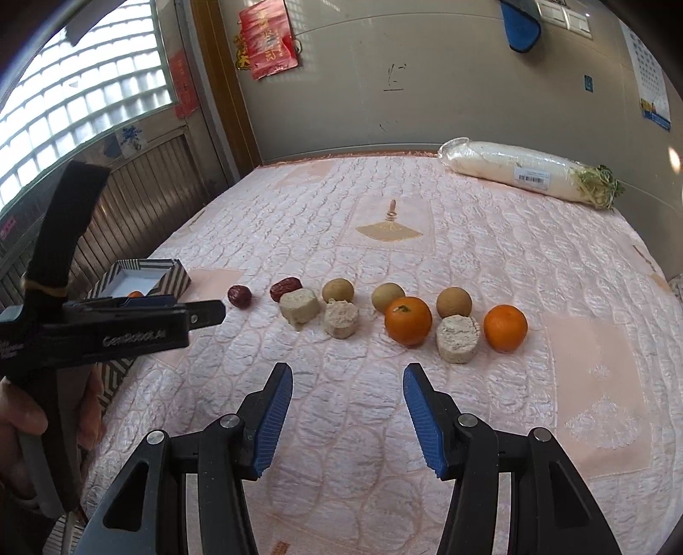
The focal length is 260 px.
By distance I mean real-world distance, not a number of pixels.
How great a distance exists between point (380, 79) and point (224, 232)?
0.56m

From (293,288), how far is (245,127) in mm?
759

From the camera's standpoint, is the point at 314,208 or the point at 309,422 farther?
the point at 314,208

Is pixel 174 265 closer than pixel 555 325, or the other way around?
pixel 555 325

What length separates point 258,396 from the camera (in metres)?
0.09

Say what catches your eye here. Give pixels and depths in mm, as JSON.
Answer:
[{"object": "wrapped white radish", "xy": [525, 173], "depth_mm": 291}]

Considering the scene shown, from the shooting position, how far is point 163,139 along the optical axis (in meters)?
0.45

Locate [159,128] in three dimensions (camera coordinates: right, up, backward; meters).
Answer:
(-0.463, 0.440, -0.428)

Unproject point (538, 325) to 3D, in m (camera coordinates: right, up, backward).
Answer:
(0.152, -0.017, -0.164)

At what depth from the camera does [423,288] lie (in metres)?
0.21

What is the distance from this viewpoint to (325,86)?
54.5 cm

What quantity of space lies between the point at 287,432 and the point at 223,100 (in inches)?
34.20

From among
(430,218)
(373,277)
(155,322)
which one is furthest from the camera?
(430,218)

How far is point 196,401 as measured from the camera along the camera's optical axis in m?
0.17

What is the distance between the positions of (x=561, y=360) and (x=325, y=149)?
0.78 m

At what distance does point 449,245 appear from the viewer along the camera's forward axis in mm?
251

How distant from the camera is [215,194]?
68.5cm

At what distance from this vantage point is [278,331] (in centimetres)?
21.0
